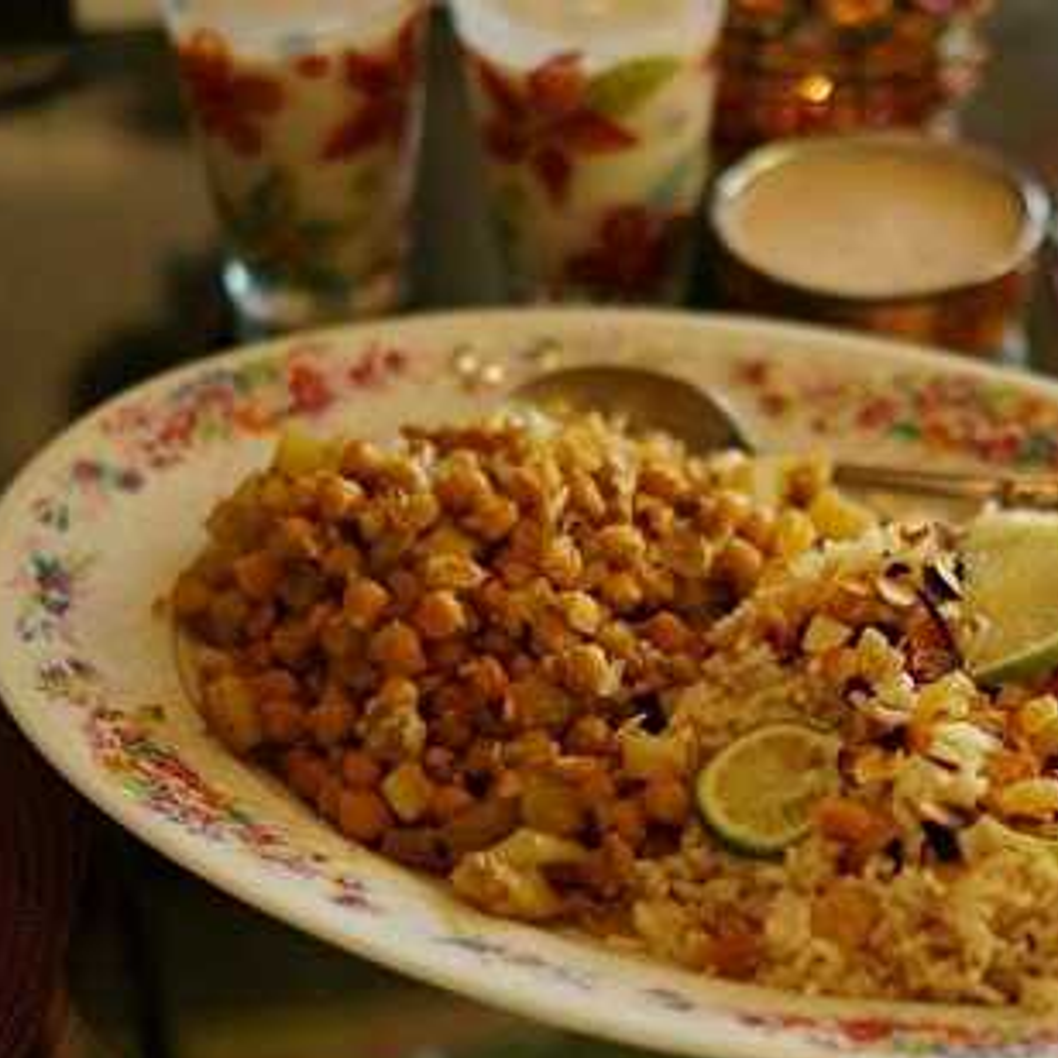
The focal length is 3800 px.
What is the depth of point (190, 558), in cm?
97.0
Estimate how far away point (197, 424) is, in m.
1.01
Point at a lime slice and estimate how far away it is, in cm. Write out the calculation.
Position in the image: (1025, 595)
Opposite edges: (1011, 681), (1039, 516)
Apparent span = √((1039 - 1011)² + (681 - 516)²) = 167 px
True span ≈ 4.0 cm
Distance from the camera = focal length · true span / apparent span = 3800 · 4.0 / 167 = 91.0 cm
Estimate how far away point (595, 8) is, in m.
1.09
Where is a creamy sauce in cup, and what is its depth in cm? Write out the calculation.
Position in the image: (877, 221)
Opposite edges: (716, 218), (1028, 221)
Apparent span = √((1028 - 716)² + (221 - 218)²) = 312 px
True span ≈ 9.2 cm
Distance from the camera = focal length · true span / apparent span = 3800 · 9.2 / 312 = 112.1 cm
